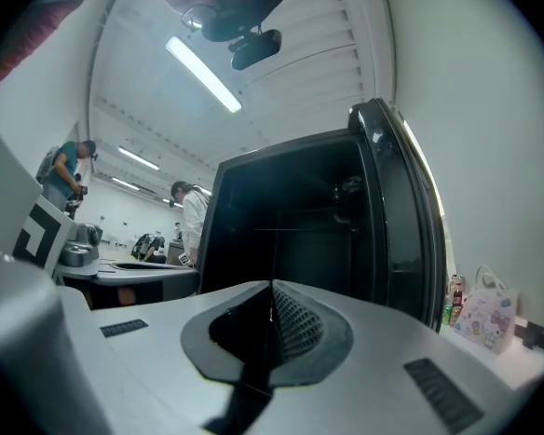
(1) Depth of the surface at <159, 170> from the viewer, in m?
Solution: 3.464 m.
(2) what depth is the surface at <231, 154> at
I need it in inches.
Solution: 116.1 in.
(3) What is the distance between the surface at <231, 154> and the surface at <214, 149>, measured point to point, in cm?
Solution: 39.0 cm.
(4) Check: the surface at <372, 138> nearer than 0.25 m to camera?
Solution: Yes.
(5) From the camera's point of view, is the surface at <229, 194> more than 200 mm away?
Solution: Yes.
